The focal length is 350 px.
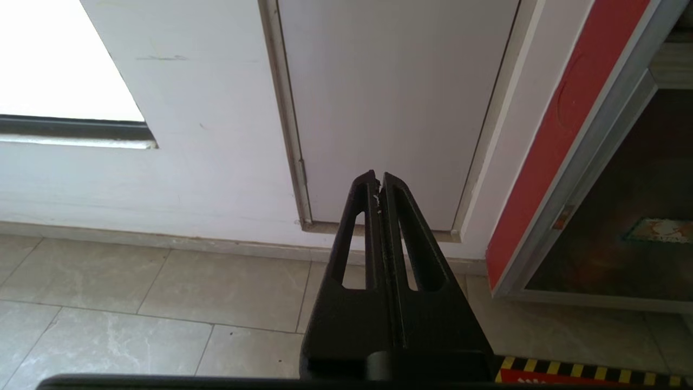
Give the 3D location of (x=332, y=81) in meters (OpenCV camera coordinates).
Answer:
(-0.034, -0.280, 0.853)

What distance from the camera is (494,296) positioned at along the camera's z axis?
3.553ft

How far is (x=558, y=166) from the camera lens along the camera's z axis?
72.9 cm

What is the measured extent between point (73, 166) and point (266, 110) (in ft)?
2.458

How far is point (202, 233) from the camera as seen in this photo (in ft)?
4.422

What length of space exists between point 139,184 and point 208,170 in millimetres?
286

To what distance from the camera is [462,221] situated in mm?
1157

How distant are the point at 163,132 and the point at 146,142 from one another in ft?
0.307

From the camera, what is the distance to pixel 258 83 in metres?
0.846

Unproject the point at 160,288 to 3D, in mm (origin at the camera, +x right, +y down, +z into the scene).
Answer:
(-691, 340, 1311)

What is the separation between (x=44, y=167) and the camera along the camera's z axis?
1.182 meters

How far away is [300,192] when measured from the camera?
1.152 metres

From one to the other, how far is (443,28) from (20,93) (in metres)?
1.216

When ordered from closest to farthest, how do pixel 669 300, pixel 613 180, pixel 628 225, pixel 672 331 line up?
pixel 613 180 → pixel 628 225 → pixel 669 300 → pixel 672 331

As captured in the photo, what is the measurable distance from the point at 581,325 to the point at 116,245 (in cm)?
176.4

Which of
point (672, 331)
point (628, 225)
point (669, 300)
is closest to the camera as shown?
point (628, 225)

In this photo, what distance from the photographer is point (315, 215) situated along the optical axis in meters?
1.236

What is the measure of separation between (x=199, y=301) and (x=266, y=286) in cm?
24.1

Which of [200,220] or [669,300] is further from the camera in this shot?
[200,220]

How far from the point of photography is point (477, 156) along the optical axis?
3.172 feet

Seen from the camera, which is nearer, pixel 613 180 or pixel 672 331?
pixel 613 180

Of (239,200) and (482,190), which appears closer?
(482,190)

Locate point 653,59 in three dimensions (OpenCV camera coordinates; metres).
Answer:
(0.464, -0.208, 0.532)
